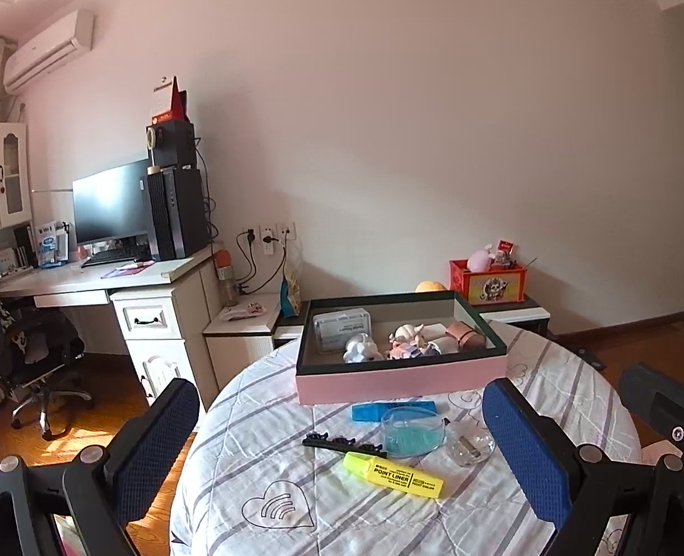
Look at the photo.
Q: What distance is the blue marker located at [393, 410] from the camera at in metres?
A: 0.37 meters.
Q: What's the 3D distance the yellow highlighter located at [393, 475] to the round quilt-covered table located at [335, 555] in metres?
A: 0.10 meters.
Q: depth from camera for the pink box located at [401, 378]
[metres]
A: 0.42 meters.
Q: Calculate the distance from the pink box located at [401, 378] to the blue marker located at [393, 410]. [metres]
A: 0.05 meters.
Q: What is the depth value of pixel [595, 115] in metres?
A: 1.38 meters.
